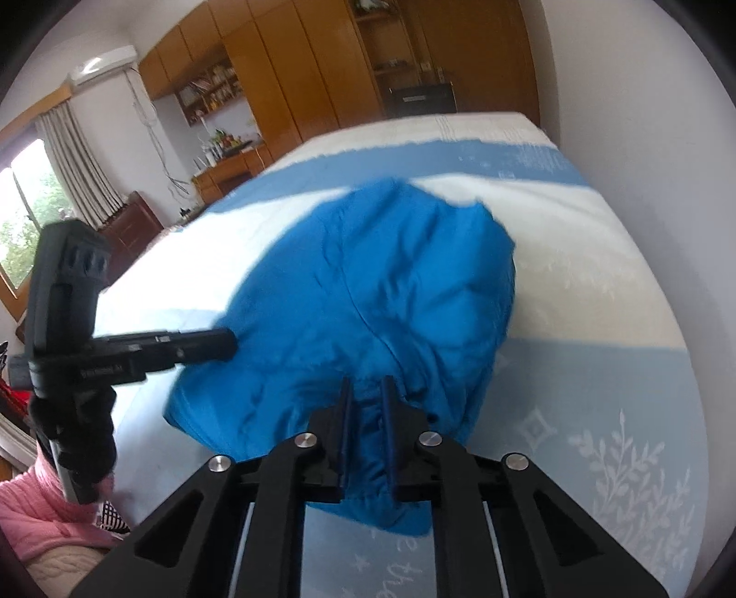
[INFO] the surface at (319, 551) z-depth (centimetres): 14.7
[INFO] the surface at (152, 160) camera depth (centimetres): 200.5
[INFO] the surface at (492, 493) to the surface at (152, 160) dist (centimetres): 349.3
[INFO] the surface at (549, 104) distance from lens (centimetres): 143.7
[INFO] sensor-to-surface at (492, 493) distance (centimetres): 6.3
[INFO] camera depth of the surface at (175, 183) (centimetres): 233.6
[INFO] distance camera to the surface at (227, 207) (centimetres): 73.4
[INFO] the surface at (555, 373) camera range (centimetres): 18.7
